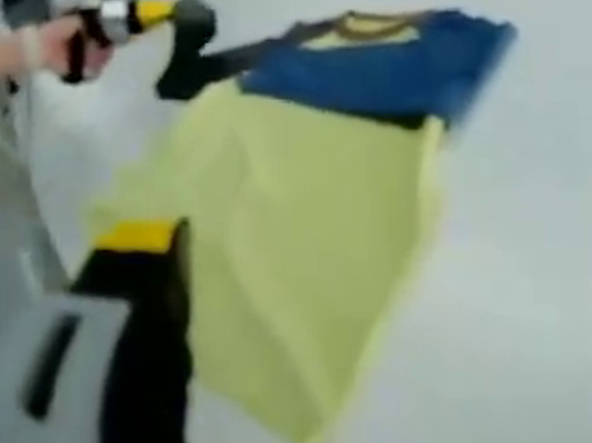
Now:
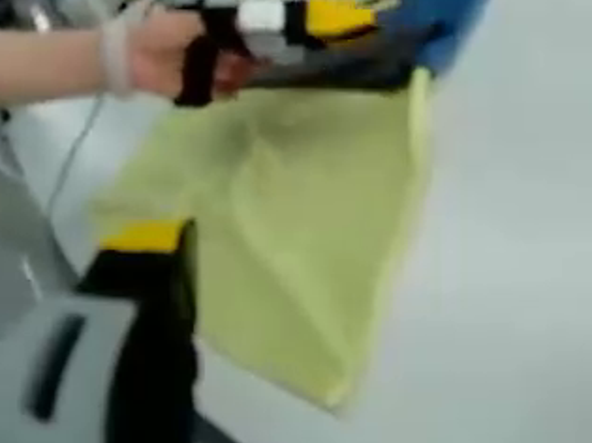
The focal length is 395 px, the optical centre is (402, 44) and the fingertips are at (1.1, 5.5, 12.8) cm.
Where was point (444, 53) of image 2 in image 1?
[462, 95]
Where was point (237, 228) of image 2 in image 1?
[231, 255]
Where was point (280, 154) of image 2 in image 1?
[282, 183]
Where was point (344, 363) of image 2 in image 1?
[328, 409]
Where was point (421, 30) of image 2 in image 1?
[440, 68]
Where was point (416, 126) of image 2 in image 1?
[426, 168]
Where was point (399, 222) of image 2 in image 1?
[398, 270]
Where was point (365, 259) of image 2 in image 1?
[360, 306]
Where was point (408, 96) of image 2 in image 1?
[421, 135]
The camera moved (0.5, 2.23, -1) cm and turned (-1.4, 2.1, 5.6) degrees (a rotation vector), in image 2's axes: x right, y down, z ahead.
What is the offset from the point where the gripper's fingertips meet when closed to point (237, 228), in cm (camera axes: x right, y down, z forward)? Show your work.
Match in image 1: (231, 255)
Lens distortion: too large to triangulate
Depth by eye: about 24.3 cm
Right of the camera: about -11.8 cm
Down from the camera: about 13.2 cm
Offset = (right, down, depth) - fingertips = (-11.8, 13.2, 24.3) - (1.1, 5.5, 12.8) = (-12.9, 7.7, 11.5) cm
If I closed now, would that point be between the fingertips? no
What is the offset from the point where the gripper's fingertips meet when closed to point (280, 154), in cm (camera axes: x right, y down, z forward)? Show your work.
Match in image 1: (282, 183)
Lens distortion: too large to triangulate
Depth by eye: about 29.8 cm
Right of the camera: about -9.8 cm
Down from the camera: about 8.9 cm
Offset = (right, down, depth) - fingertips = (-9.8, 8.9, 29.8) - (1.1, 5.5, 12.8) = (-10.9, 3.4, 17.0) cm
If I closed now, would that point be between the fingertips? no
